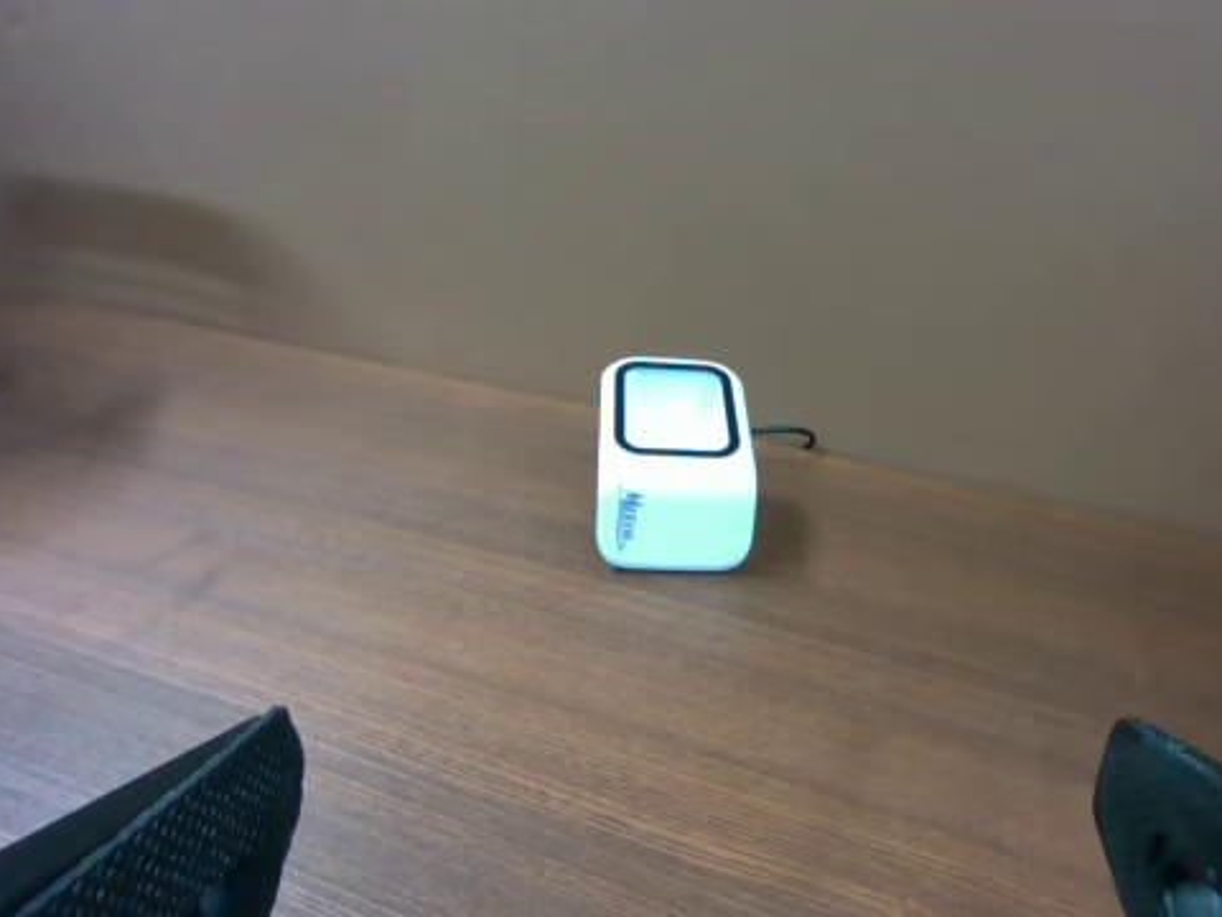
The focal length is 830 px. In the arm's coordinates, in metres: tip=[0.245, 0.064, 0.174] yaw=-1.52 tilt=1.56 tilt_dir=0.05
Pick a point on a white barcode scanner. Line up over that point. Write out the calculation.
White barcode scanner: at (675, 513)
Going straight down, the gripper lands: below the picture
Gap right in the picture ≈ 0.001 m
Gap up in the picture ≈ 0.331 m
Picture right, in the arm's axes = (cos(yaw), sin(yaw)) = (cos(-1.52), sin(-1.52)) = (0.051, -0.999)
Picture up, in the arm's axes = (-sin(yaw), cos(yaw)) = (0.999, 0.051)
Move = gap right * picture right + gap up * picture up = 0.001 * (0.051, -0.999) + 0.331 * (0.999, 0.051) = (0.331, 0.016) m
New position = tip + move = (0.245, 0.064) + (0.331, 0.016) = (0.576, 0.080) m
Distance to move = sqrt(0.331^2 + 0.016^2) = 0.331 m
Lined up to begin with (within 0.02 m)? 0.331 >= 0.02, so no
